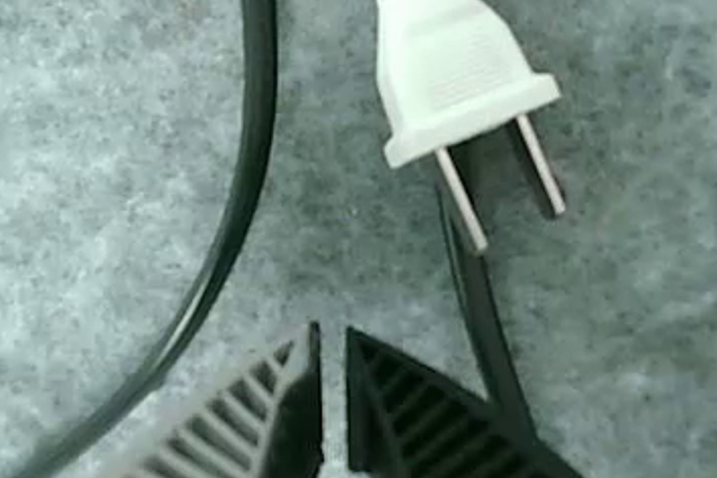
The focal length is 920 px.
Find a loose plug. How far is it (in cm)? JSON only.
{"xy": [448, 77], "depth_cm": 10.4}
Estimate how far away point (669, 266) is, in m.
0.117
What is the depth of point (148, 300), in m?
0.124
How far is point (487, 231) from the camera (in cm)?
11.9
